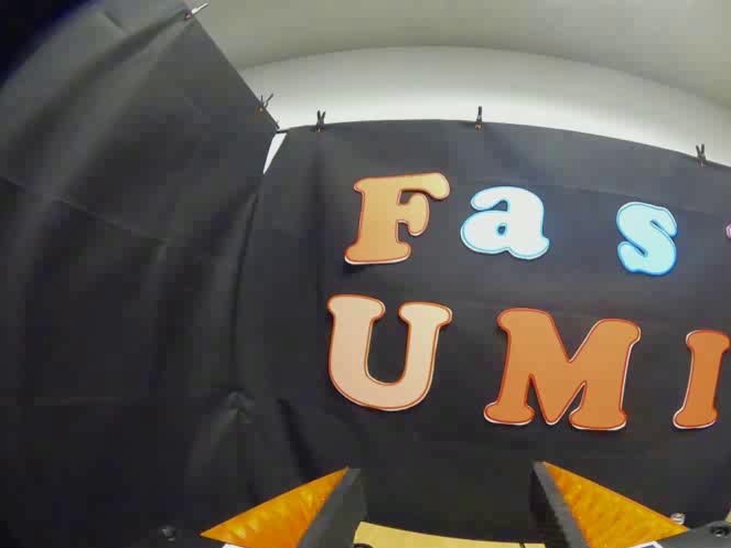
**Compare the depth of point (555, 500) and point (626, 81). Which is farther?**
point (626, 81)

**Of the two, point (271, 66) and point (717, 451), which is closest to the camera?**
point (717, 451)

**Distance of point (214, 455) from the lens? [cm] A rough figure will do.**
75

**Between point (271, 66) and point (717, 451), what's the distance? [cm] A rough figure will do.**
286

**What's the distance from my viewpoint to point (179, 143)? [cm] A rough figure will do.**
70

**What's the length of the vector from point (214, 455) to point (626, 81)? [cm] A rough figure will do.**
216

